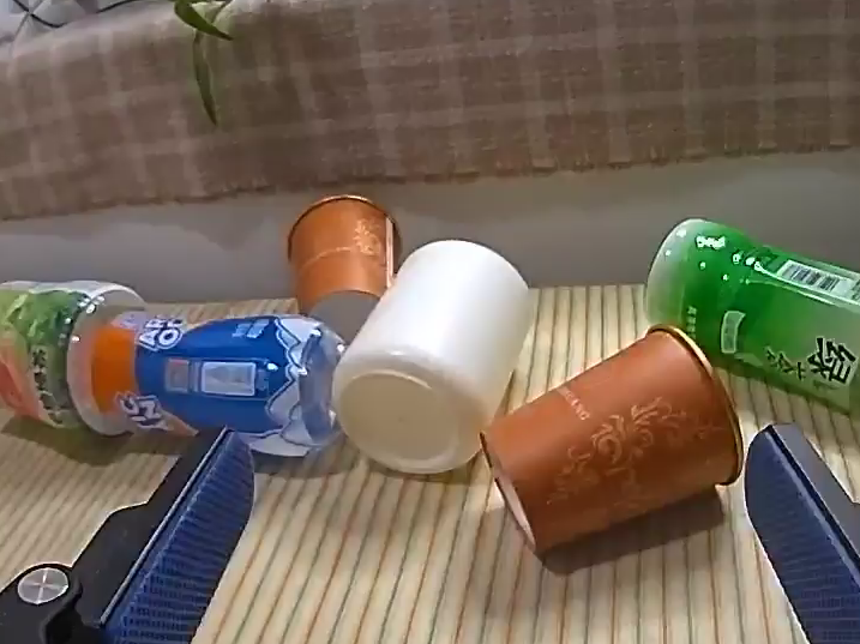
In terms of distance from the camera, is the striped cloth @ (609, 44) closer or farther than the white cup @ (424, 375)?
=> farther
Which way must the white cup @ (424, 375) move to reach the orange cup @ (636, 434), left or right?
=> right
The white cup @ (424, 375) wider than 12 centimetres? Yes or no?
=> no
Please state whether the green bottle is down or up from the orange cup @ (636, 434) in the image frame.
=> up
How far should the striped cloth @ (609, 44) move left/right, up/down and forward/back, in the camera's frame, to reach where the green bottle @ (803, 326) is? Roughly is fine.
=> right by 7 centimetres, then down by 16 centimetres, then back by 12 centimetres
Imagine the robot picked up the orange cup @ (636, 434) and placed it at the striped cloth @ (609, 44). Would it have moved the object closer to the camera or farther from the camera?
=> farther
